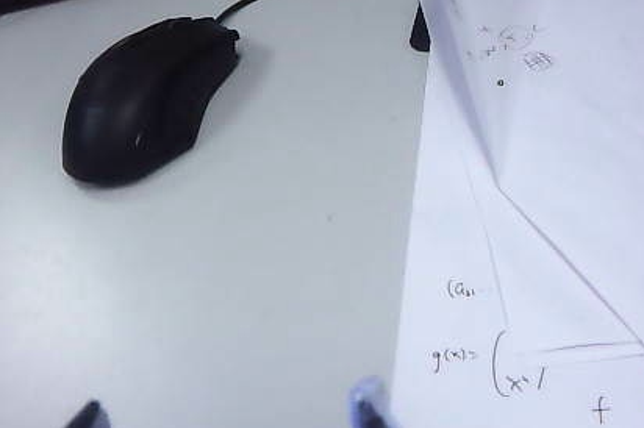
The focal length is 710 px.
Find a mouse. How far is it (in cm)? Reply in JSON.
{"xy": [139, 99], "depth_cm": 33.1}
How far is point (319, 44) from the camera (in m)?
0.39
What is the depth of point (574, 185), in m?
0.27
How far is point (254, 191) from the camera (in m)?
0.31
